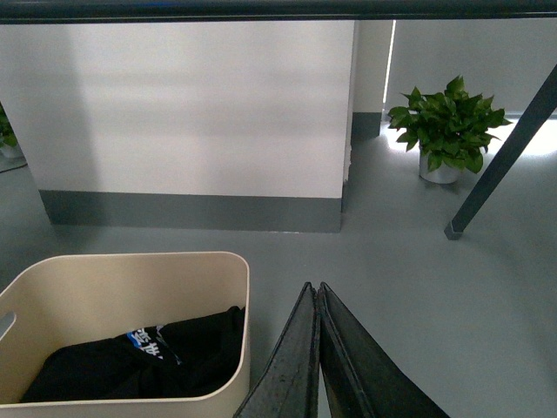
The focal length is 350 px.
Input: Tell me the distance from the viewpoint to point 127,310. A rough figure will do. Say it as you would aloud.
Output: sixty-three centimetres
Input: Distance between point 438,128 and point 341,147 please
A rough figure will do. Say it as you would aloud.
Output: fifty-one centimetres
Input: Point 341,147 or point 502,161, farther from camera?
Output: point 341,147
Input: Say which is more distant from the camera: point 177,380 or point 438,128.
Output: point 438,128
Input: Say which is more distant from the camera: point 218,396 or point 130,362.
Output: point 130,362
